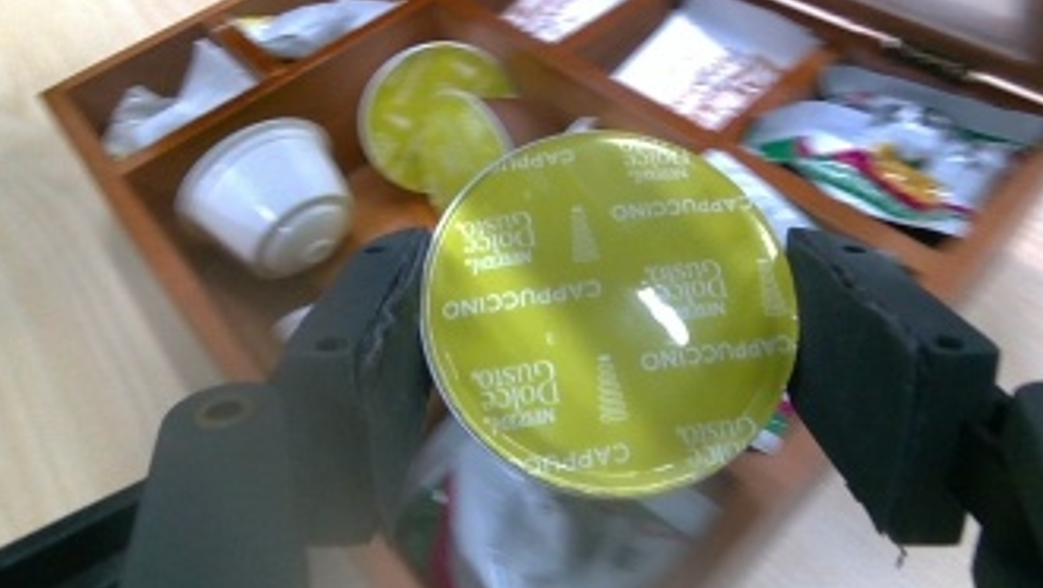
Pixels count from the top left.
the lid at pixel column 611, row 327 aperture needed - 46 millimetres
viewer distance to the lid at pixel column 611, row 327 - 83 millimetres
